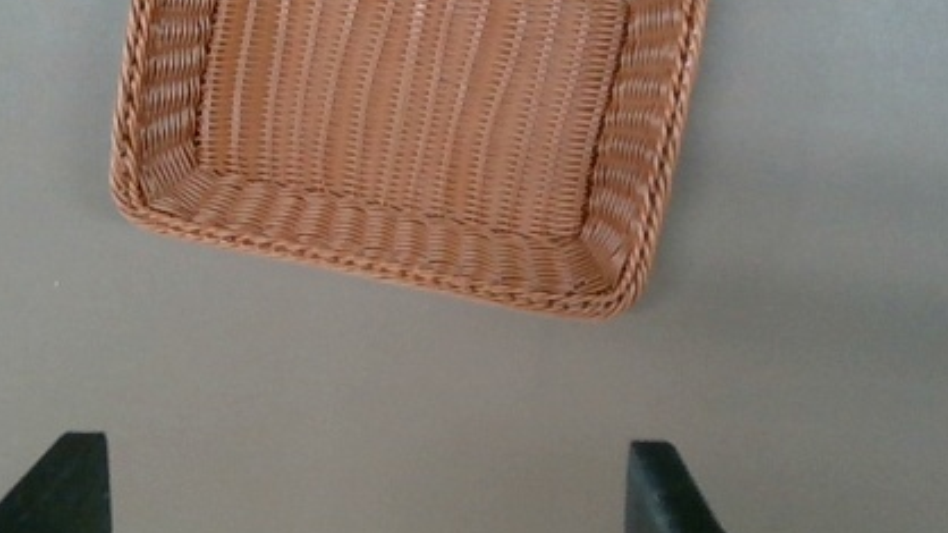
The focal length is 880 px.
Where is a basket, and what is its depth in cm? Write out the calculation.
Position in the image: (395, 78)
Opposite edges: (129, 22), (678, 136)
Span in pixels = √((678 - 129)² + (136 - 22)²) = 561 px
Actual span ≈ 34.4 cm
Distance from the camera = focal length · actual span / span in pixels = 880 · 34.4 / 561 = 54.0 cm
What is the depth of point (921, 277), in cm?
60.3
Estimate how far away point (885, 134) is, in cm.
59.2
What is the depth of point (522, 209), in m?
0.604
